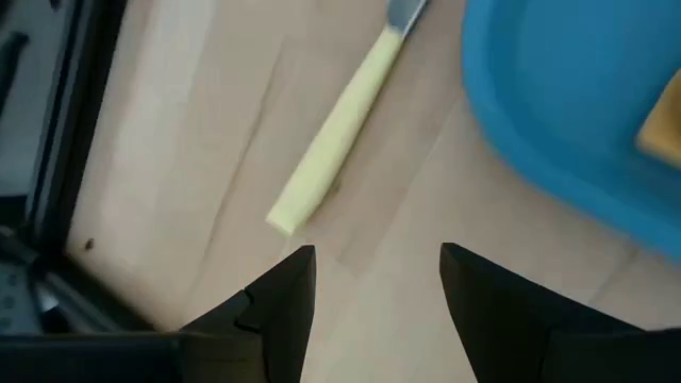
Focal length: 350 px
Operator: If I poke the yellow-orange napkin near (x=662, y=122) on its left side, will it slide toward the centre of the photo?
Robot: no
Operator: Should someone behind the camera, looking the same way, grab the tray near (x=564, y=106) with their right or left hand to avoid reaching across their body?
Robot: right
